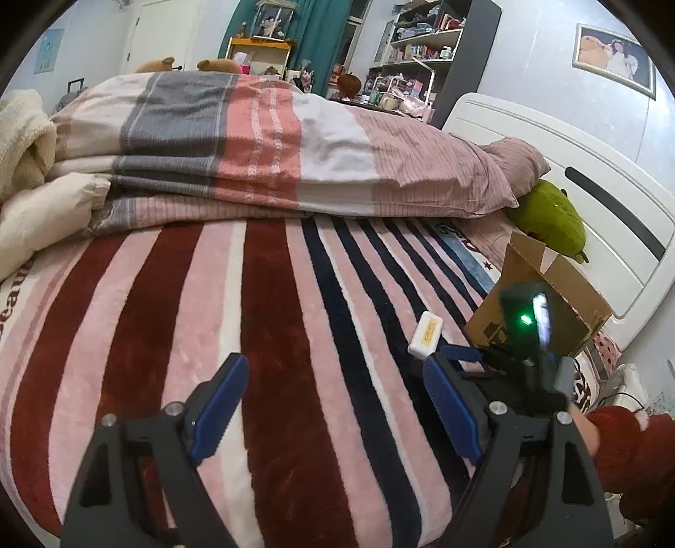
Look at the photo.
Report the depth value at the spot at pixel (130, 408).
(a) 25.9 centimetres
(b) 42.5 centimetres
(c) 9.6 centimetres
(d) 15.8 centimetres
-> (d)
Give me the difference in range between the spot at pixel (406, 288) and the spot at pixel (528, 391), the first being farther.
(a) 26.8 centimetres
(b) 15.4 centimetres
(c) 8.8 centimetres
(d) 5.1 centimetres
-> (a)
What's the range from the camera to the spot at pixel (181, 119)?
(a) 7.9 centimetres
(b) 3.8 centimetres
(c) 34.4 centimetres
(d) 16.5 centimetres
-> (c)
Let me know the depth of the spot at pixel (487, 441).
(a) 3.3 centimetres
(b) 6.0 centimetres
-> (b)
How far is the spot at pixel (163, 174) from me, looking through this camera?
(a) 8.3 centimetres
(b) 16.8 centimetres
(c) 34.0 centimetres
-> (c)
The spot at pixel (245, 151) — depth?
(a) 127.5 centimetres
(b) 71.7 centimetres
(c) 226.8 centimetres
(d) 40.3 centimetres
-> (d)
